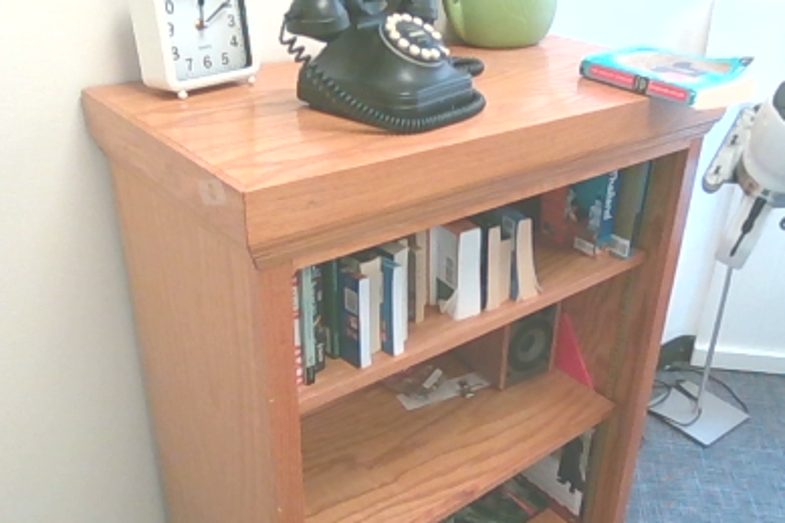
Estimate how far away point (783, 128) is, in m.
0.748
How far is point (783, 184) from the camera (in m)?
0.837
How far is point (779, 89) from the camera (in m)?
0.762
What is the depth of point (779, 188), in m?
0.845
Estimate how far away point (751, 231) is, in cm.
89.7
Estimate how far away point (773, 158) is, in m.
0.789
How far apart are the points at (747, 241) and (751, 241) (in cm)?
0.4
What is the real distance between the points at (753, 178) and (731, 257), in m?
0.112
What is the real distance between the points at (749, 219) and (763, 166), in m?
0.085
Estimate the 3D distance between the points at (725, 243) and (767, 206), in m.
0.060
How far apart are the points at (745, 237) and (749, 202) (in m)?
0.041
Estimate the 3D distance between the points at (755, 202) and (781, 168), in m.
0.095
